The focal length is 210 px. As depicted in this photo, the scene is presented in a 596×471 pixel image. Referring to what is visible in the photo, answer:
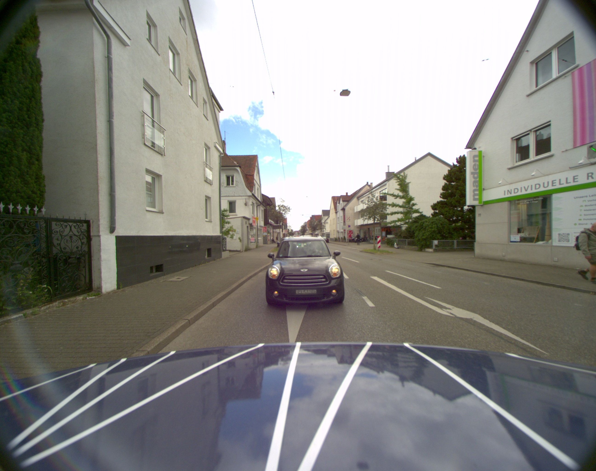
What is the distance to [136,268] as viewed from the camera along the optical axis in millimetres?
6420

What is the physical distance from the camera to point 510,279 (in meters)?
7.47

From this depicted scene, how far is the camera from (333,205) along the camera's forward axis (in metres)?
56.8

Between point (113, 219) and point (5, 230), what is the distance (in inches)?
77.2

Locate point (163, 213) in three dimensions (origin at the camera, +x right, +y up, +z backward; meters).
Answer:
(-5.06, 0.92, -7.81)

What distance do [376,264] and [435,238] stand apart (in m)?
8.10

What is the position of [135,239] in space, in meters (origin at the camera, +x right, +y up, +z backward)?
(-5.00, -0.06, -6.40)

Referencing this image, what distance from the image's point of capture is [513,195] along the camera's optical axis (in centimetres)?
1030

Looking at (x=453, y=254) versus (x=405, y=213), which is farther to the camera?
(x=405, y=213)

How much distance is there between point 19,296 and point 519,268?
15.7 m

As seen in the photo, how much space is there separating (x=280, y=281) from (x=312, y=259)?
227cm

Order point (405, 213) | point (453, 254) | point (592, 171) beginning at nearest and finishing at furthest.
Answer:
point (592, 171) < point (453, 254) < point (405, 213)

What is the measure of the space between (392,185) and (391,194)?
4914 millimetres

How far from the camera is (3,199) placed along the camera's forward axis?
375 cm

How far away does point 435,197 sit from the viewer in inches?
1163

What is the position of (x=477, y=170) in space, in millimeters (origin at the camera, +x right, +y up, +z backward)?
(10045, 3802, -11818)

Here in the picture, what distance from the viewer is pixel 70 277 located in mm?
4848

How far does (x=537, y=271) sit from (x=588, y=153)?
4.64 meters

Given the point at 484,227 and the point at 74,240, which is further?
the point at 484,227

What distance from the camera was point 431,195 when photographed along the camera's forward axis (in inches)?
1165

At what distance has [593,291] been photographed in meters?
5.83

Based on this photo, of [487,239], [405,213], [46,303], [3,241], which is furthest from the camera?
[405,213]

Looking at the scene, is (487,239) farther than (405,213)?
No
